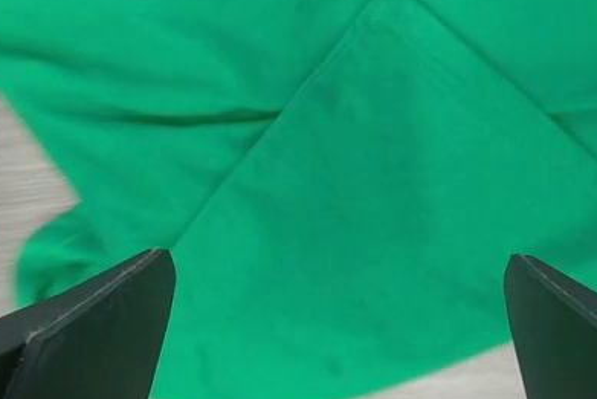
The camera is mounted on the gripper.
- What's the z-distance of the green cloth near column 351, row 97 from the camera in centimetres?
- I'd say 30.0 centimeters.
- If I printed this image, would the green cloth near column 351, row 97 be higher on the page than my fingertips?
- Yes.
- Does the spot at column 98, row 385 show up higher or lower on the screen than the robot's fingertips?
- The spot at column 98, row 385 is lower in the 2D image.
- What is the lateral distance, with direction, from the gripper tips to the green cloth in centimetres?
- 0.5 centimeters right.
